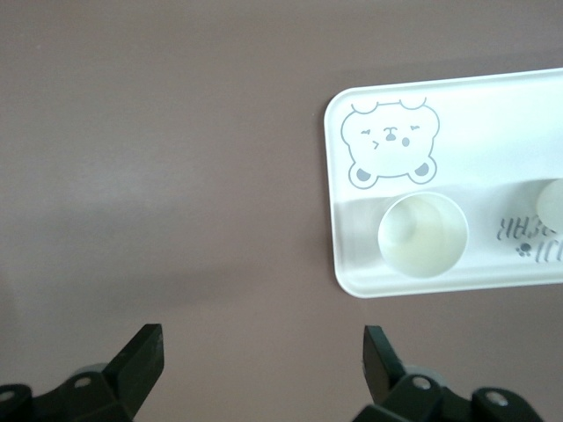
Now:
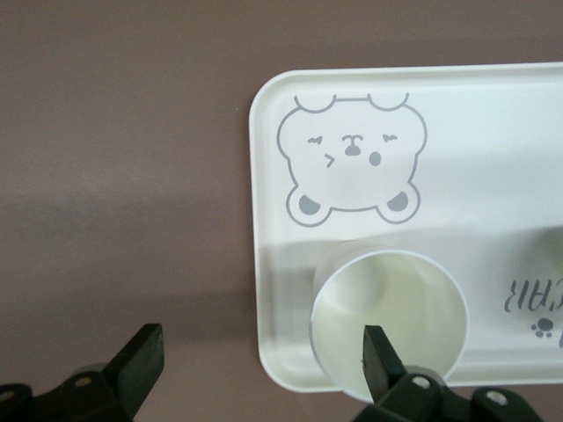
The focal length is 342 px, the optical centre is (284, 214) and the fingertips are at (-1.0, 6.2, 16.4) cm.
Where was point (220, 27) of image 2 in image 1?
[301, 62]
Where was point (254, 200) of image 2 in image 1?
[329, 173]
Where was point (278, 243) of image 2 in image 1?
[344, 201]
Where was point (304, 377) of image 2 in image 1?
[365, 289]
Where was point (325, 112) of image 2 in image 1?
[372, 113]
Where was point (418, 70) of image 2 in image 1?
[432, 82]
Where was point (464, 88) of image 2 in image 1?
[464, 91]
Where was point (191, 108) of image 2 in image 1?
[283, 116]
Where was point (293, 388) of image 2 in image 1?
[359, 295]
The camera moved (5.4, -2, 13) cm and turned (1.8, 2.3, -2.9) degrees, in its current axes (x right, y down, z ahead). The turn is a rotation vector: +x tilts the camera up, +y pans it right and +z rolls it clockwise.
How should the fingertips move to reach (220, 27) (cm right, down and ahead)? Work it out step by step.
In image 1: (301, 62)
Lens distortion: small
Corrected for the turn = (301, 62) rotated by (-1.8, -2.3, 2.9) degrees = (294, 76)
Parallax in x = 294 - 220 = 74 px
Pixels from centre = 294 - 284 = 10 px
Depth = (focal length * move right - pixels from centre * move ahead) / parallax = (342 * 5.4 - 10 * 13) / 74 = (1846.8 - 130) / 74 = 1716.8 / 74 = 23.2 cm
Right of the camera = (x - centre x) * depth / focal length = (220 - 284) * 23.2 / 342 = -4.3 cm
Down from the camera = (y - centre y) * depth / focal length = (27 - 214) * 23.2 / 342 = -12.7 cm
From the fingertips = (right, down, depth) - fingertips = (-4.3, -12.7, 23.2) - (-1.0, 6.2, 16.4) = (-3.3, -18.9, 6.8) cm
Between the fingers? no
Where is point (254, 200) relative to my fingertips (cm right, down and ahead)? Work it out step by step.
In image 1: (329, 173)
Lens distortion: small
Corrected for the turn = (329, 173) rotated by (-1.8, -2.3, 2.9) degrees = (317, 186)
Parallax in x = 317 - 254 = 63 px
Pixels from centre = 317 - 284 = 33 px
Depth = (focal length * move right - pixels from centre * move ahead) / parallax = (342 * 5.4 - 33 * 13) / 63 = (1846.8 - 429) / 63 = 1417.8 / 63 = 22.5 cm
Right of the camera = (x - centre x) * depth / focal length = (254 - 284) * 22.5 / 342 = -2.0 cm
Down from the camera = (y - centre y) * depth / focal length = (200 - 214) * 22.5 / 342 = -0.9 cm
From the fingertips = (right, down, depth) - fingertips = (-2.0, -0.9, 22.5) - (-1.0, 6.2, 16.4) = (-1.0, -7.1, 6.1) cm
Between the fingers? no
